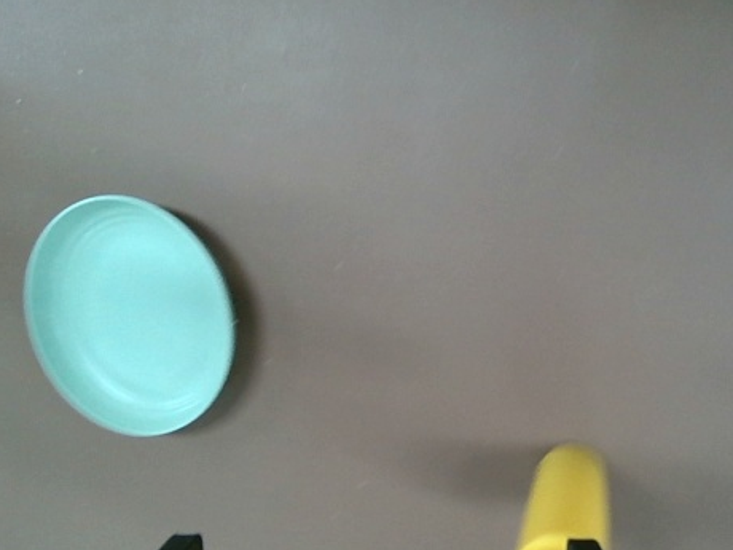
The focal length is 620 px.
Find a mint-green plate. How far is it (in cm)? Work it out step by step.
Pixel: (128, 308)
Edges: (90, 198), (167, 431)
Size in the image = sqrt((167 - 90)**2 + (431 - 198)**2) = 245 px
Real size ~ 19.7 cm
Distance from the camera = focal length * real size / size in the image = 620 * 19.7 / 245 = 49.9 cm
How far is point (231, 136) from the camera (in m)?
0.466
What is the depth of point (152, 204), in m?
0.470
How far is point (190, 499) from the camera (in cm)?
54.9
